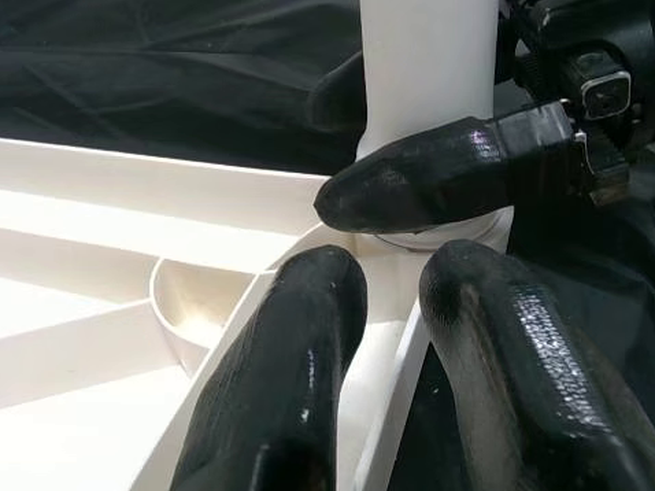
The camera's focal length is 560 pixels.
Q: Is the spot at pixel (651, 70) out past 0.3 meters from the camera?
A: No.
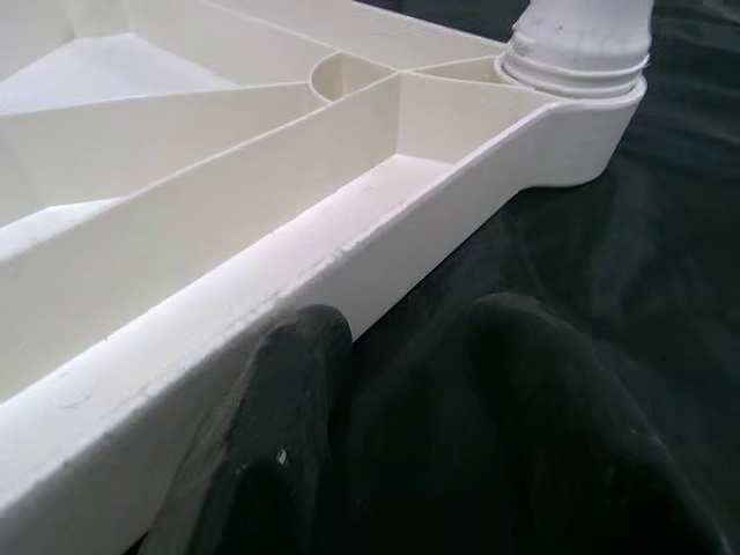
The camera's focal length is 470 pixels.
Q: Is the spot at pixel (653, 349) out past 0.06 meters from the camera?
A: Yes.
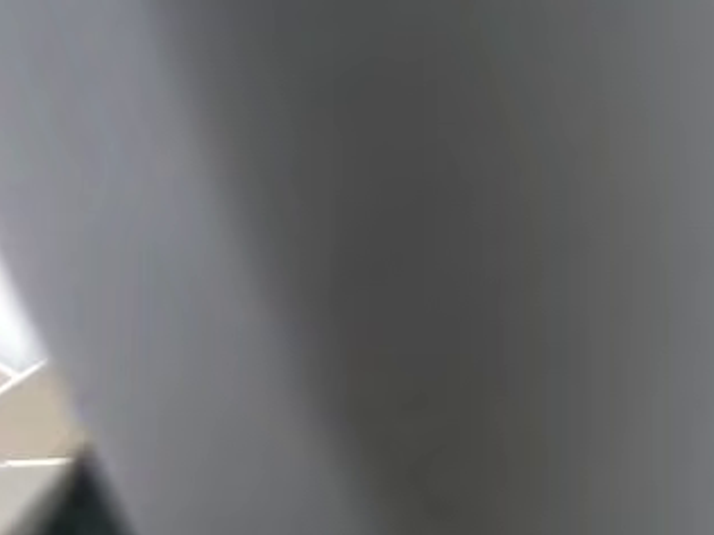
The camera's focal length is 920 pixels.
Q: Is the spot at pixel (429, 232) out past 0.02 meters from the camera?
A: Yes.
